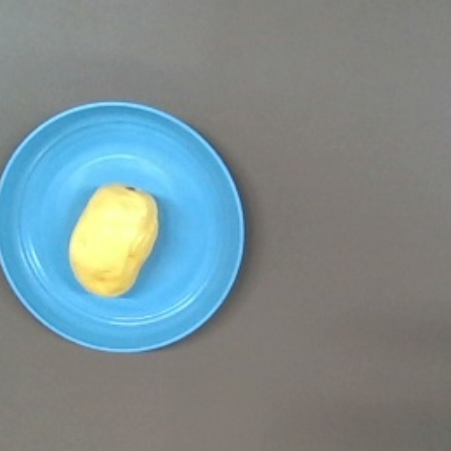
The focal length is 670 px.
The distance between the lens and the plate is 0.553m.
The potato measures 0.060m across.
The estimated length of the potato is 0.088m.
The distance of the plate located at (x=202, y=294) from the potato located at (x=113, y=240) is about 0.089m.
